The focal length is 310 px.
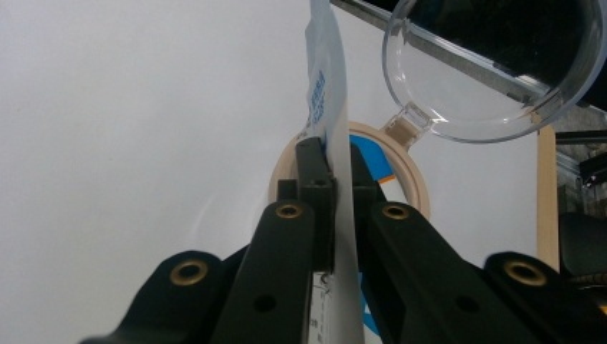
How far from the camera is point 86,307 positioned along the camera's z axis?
180 millimetres

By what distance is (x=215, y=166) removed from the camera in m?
0.235

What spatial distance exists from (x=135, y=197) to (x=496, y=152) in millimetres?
337

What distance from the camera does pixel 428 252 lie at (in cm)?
6.3

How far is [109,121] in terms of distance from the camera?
0.229 m

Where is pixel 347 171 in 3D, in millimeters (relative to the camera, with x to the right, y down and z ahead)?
(13, 0, 88)

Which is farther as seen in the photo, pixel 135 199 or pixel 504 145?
pixel 504 145

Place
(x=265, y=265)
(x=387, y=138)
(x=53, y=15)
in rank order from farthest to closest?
(x=53, y=15) > (x=387, y=138) > (x=265, y=265)

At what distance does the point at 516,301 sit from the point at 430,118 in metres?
0.114

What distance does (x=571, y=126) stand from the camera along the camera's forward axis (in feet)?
4.423

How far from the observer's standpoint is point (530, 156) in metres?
0.332

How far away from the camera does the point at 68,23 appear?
0.255 meters

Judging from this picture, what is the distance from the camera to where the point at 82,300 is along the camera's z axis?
0.181 meters

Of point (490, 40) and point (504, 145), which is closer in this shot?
point (490, 40)

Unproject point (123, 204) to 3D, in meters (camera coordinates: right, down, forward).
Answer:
(-0.120, 0.022, 0.208)

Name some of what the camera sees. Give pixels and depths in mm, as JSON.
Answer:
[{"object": "beige-rimmed container", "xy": [414, 178], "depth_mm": 161}]

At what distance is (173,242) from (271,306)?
17.4cm

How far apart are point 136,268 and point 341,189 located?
0.545 feet
